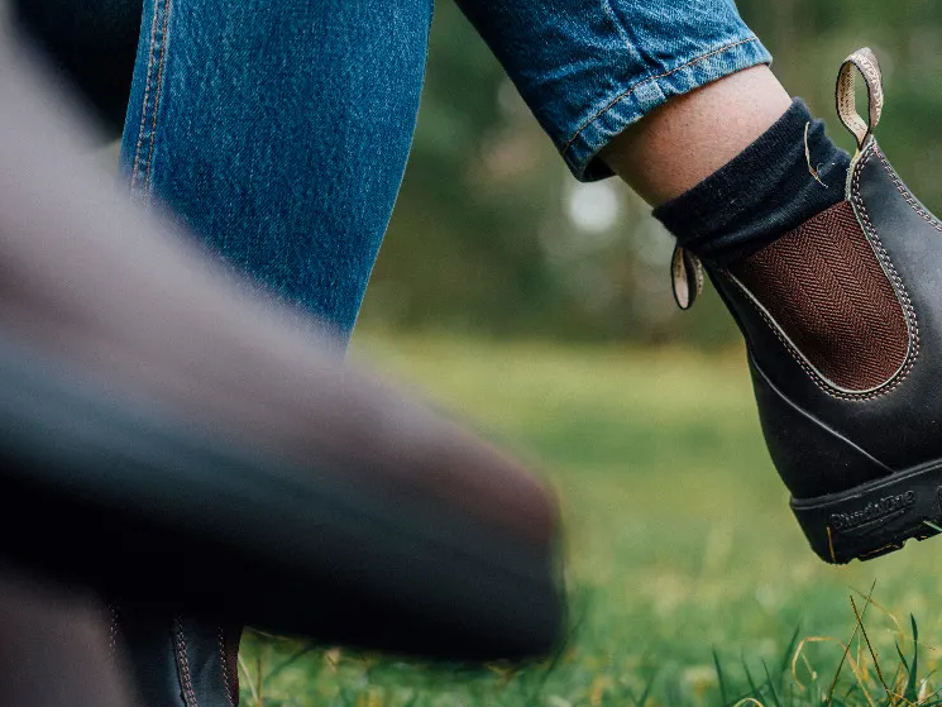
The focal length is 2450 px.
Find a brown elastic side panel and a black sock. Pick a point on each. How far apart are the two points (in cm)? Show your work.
Brown elastic side panel: at (831, 299), depth ~ 118.4 cm
Black sock: at (760, 190), depth ~ 115.1 cm
Difference in the image plane ~ 6.1 cm
Depth difference = 118.4 - 115.1 = 3.3 cm
Total distance = sqrt(difference in the image plane**2 + depth difference**2) = sqrt(6.1**2 + 3.3**2) = 6.9 cm
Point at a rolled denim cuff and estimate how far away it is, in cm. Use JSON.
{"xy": [651, 100], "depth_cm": 113.3}
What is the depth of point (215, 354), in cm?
75.2
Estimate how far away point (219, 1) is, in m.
1.079
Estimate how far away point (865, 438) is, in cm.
119.7
